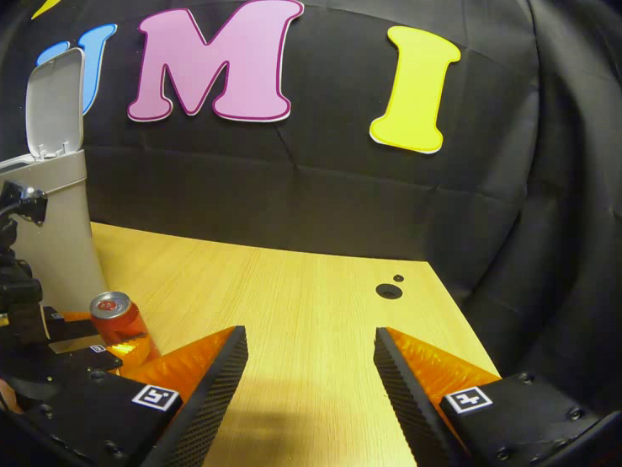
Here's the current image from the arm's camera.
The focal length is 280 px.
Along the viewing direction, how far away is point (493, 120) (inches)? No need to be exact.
17 in
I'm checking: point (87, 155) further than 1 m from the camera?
no
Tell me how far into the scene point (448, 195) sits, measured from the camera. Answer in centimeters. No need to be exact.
53 cm
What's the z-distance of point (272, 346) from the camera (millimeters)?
355 mm
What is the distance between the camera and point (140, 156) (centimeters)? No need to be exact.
46 cm
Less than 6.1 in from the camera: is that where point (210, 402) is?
yes
